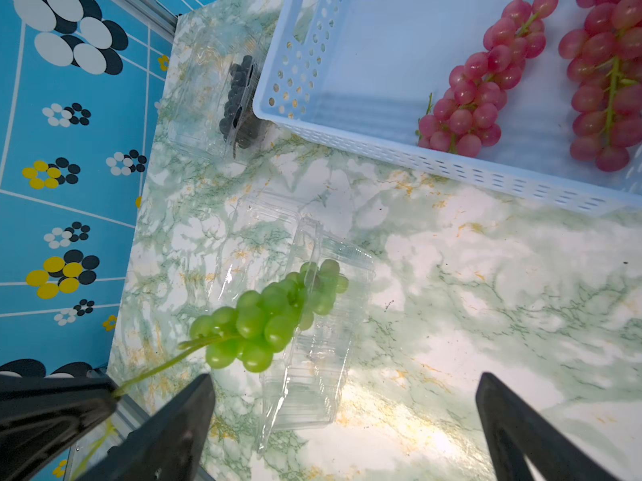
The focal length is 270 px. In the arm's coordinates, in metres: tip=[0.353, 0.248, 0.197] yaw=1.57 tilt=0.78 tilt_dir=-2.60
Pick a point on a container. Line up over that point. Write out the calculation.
Container: at (377, 52)
Spot straight below the gripper: (427, 327)
Gap right in the picture ≈ -0.040 m
Gap up in the picture ≈ 0.290 m
Picture right, in the arm's axes = (cos(yaw), sin(yaw)) = (cos(1.57), sin(1.57)) = (0.001, 1.000)
Picture up, in the arm's axes = (-sin(yaw), cos(yaw)) = (-1.000, 0.001)
Move = gap right × picture right + gap up × picture up = -0.040 × (0.001, 1.000) + 0.290 × (-1.000, 0.001) = (-0.290, -0.040) m
Goal = tip + move = (0.353, 0.248) + (-0.290, -0.040) = (0.063, 0.208) m
Length of the move = √((-0.290)² + (-0.040)²) = 0.293 m
Lined up to begin with (within 0.02 m)? 0.293 ≥ 0.02, so no
